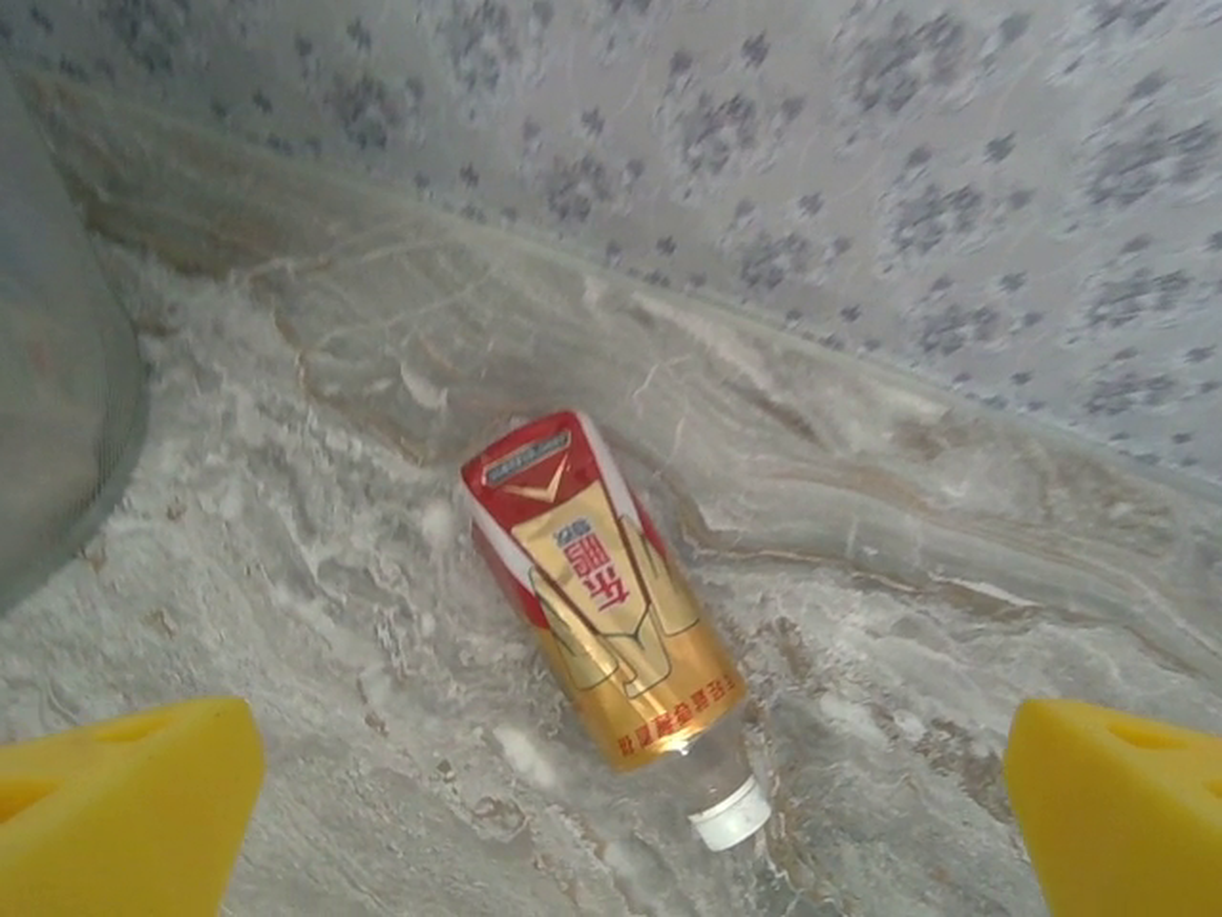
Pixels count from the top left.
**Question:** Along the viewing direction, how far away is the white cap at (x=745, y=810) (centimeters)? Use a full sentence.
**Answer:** The range from the camera to the white cap at (x=745, y=810) is 29 cm.

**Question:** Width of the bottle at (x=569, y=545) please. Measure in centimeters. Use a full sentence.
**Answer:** A grasp on the bottle at (x=569, y=545) requires a jaw opening of about 6 cm.

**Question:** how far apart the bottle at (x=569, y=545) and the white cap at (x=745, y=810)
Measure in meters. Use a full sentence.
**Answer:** The distance from the bottle at (x=569, y=545) to the white cap at (x=745, y=810) is 0.12 m.

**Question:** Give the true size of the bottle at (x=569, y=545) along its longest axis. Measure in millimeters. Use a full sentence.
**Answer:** The span of the bottle at (x=569, y=545) along its longest direction is 180 mm.

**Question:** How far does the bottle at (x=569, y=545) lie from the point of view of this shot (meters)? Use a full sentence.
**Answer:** The z-distance from the camera to the bottle at (x=569, y=545) is 0.29 m.

